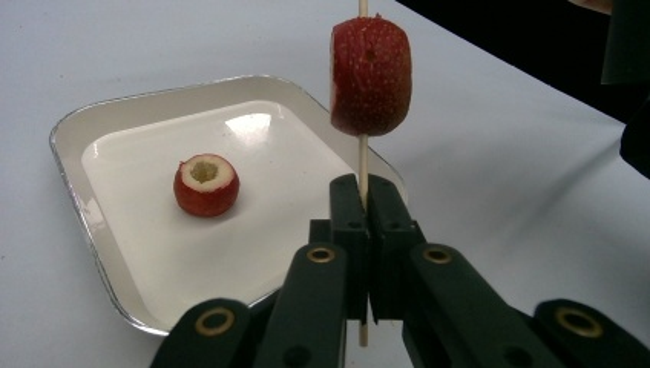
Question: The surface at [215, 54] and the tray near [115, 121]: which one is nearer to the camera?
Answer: The tray near [115, 121]

